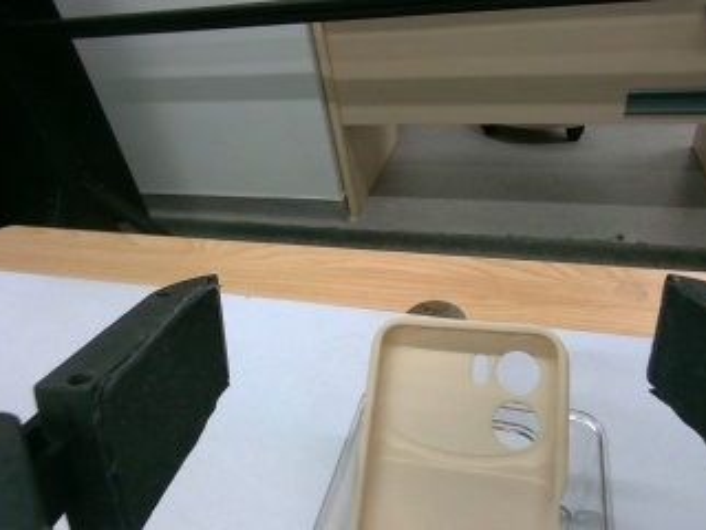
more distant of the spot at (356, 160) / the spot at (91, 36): spot at (356, 160)
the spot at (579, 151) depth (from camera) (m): 1.74
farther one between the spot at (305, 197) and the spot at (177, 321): spot at (305, 197)
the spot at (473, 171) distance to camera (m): 1.75
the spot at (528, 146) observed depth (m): 1.82
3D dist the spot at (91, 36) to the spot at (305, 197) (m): 0.72
